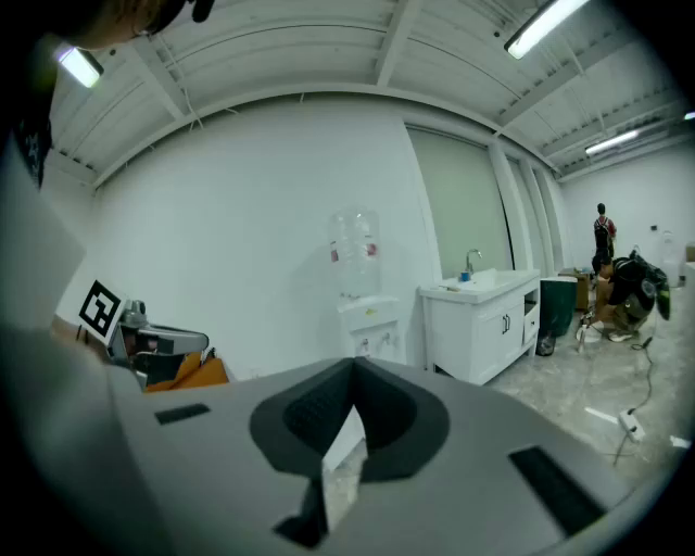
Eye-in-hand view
<question>distance from camera to the spot at pixel (263, 311)?</question>
<answer>around 1052 mm</answer>
<question>whats closer to the camera the spot at pixel (417, 350) or the spot at pixel (283, 361)</question>
<answer>the spot at pixel (283, 361)</answer>
<question>Roughly how far is the spot at pixel (214, 307) from the spot at pixel (402, 335) in the actual scene?</question>
<answer>around 1279 mm</answer>
<question>closer to camera: the spot at pixel (214, 307) or the spot at pixel (463, 160)?</question>
<answer>the spot at pixel (214, 307)</answer>
<question>What's the z-distance of the spot at pixel (402, 335) from the camera?</question>
<answer>around 803 mm</answer>
<question>how far is the spot at pixel (463, 160) from the spot at pixel (495, 283) in real life</question>
<answer>around 1588 mm</answer>
<question>Give an estimate of the distance between the spot at pixel (417, 350) and the spot at pixel (283, 361).</question>
<answer>around 1043 mm</answer>
<question>What's the camera's distance to the spot at pixel (495, 283)?</question>
<answer>around 1116 mm</answer>
